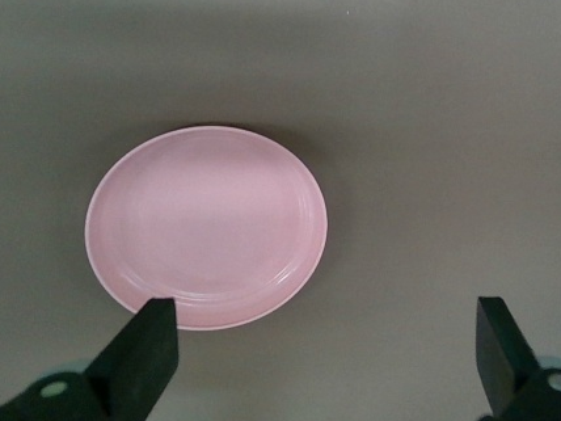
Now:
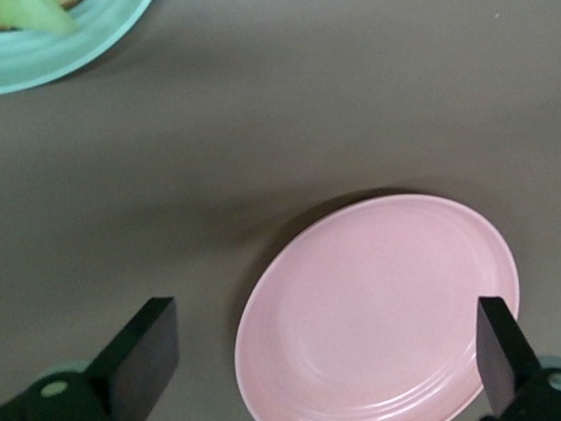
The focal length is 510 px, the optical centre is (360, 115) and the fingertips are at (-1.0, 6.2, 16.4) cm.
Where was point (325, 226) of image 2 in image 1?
[177, 137]
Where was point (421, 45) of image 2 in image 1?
[283, 21]
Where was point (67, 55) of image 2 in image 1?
out of view
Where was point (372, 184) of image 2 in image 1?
[223, 117]
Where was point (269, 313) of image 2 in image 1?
[121, 194]
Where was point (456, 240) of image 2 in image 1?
[286, 181]
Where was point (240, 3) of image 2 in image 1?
out of view
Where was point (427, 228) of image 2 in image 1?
[264, 165]
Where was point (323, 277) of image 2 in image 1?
[171, 178]
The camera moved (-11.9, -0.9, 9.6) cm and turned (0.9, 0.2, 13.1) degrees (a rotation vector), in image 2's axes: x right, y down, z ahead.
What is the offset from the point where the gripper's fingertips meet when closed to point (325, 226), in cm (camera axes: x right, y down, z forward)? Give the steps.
Match in image 1: (177, 137)
Lens distortion: small
With the camera's turn undone = (177, 137) rotated by (-0.9, -0.2, -13.1) degrees = (185, 186)
Shift in x = 185 - 325 = -140 px
Pixels from centre = 185 - 360 = -175 px
Depth = (focal length * move right - pixels from centre * move ahead) / shift = (510 * (-11.9) - (-175) * 9.6) / (-140) = (-6069 - (-1680)) / (-140) = -4389 / (-140) = 31.4 cm
Right of the camera = (x - centre x) * depth / focal length = (325 - 360) * 31.4 / 510 = -2.2 cm
Down from the camera = (y - centre y) * depth / focal length = (226 - 115) * 31.4 / 510 = 6.8 cm
Offset = (right, down, depth) - fingertips = (-2.2, 6.8, 31.4) - (-1.0, 6.2, 16.4) = (-1.2, 0.6, 15.0) cm
Is that point where the fingertips would close? no
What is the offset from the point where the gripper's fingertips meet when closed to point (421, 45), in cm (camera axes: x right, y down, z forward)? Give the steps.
Match in image 1: (283, 21)
Lens distortion: small
With the camera's turn undone = (283, 21) rotated by (-0.9, -0.2, -13.1) degrees = (263, 49)
Shift in x = 263 - 421 = -158 px
Pixels from centre = 263 - 360 = -97 px
Depth = (focal length * move right - pixels from centre * move ahead) / shift = (510 * (-11.9) - (-97) * 9.6) / (-158) = (-6069 - (-931.2)) / (-158) = -5137.8 / (-158) = 32.5 cm
Right of the camera = (x - centre x) * depth / focal length = (421 - 360) * 32.5 / 510 = 3.9 cm
Down from the camera = (y - centre y) * depth / focal length = (45 - 115) * 32.5 / 510 = -4.5 cm
Offset = (right, down, depth) - fingertips = (3.9, -4.5, 32.5) - (-1.0, 6.2, 16.4) = (4.9, -10.7, 16.1) cm
Is that point where the fingertips would close? no
